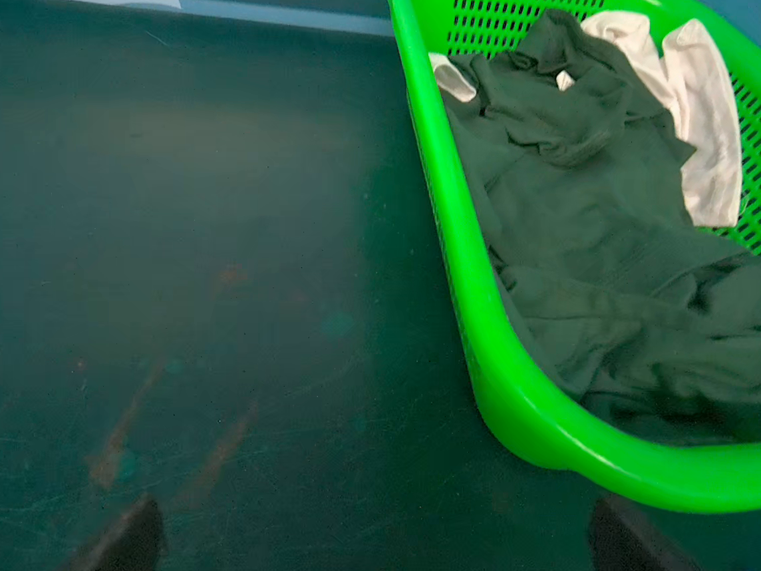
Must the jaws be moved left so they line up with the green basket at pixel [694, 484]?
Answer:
no
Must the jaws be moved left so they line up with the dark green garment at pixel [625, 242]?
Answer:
no
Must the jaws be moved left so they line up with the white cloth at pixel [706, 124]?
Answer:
no
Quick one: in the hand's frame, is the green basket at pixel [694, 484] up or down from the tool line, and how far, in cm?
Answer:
down by 2.8 cm
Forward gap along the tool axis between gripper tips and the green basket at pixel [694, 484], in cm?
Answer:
roughly 3.1 cm
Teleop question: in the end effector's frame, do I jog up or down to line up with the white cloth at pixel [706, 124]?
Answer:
up
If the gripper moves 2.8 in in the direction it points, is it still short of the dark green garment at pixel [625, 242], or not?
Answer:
yes
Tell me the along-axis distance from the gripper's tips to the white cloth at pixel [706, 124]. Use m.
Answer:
roughly 0.271 m
